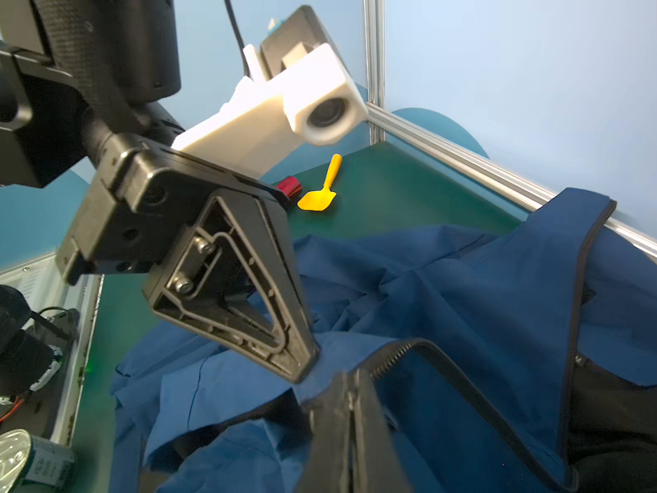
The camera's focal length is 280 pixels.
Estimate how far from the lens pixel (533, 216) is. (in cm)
37 cm
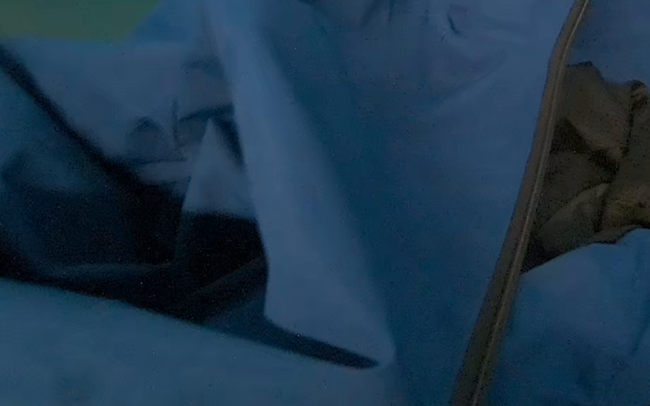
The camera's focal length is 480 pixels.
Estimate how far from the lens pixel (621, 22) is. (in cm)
23 cm
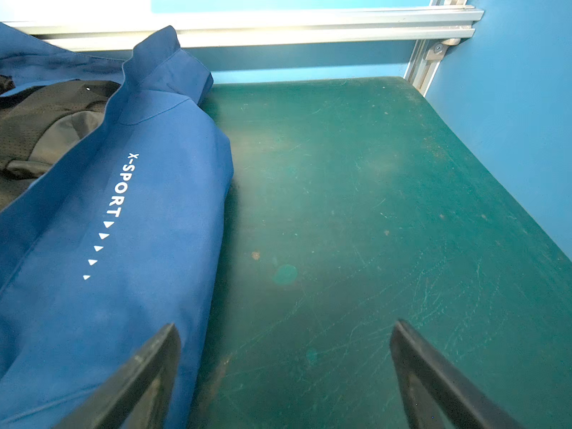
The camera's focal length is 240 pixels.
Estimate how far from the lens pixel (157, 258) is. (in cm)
15 cm
